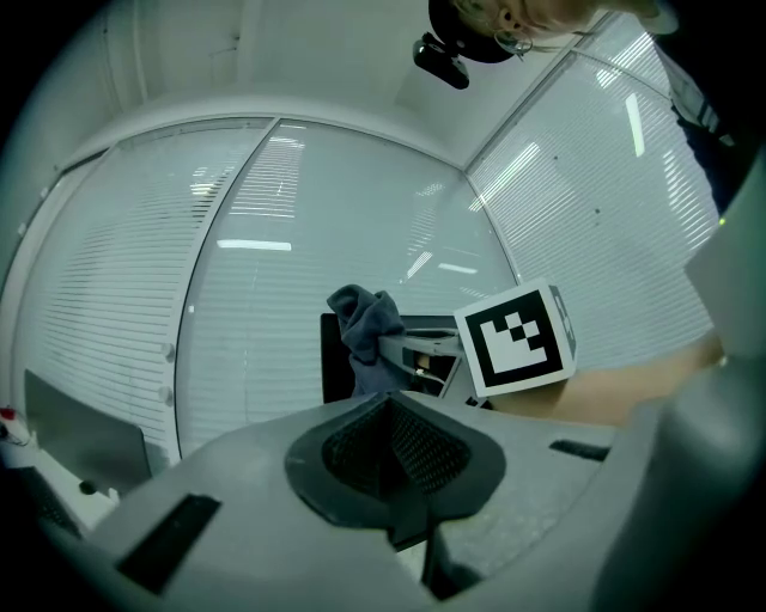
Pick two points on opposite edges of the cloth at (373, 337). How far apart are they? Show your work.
True size ≈ 7.5 cm
Edge pixels: (346, 345), (404, 329)
Apparent size = √((404 − 346)² + (345 − 329)²) = 60 px
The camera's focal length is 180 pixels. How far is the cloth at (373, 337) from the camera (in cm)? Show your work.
Distance from the camera = focal length × true size / apparent size = 180 × 7.5 / 60 = 22.5 cm
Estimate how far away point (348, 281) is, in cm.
49.9
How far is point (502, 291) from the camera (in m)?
0.77
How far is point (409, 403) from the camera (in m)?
0.09
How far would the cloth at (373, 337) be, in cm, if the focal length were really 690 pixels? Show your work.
Distance from the camera = focal length × true size / apparent size = 690 × 7.5 / 60 = 86.2 cm
